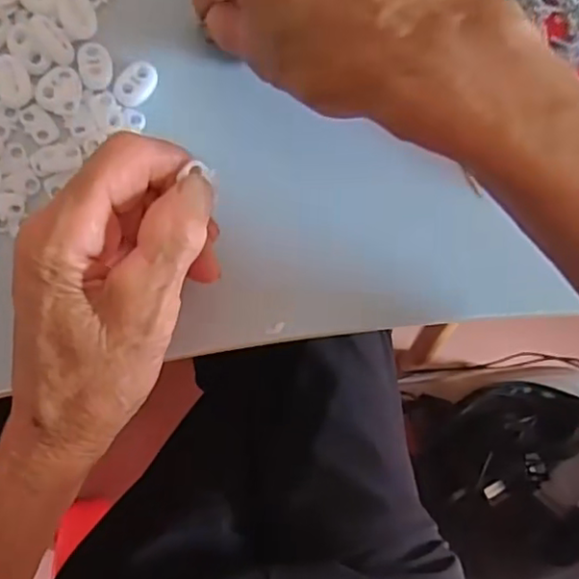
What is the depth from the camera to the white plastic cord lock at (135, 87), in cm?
27.9
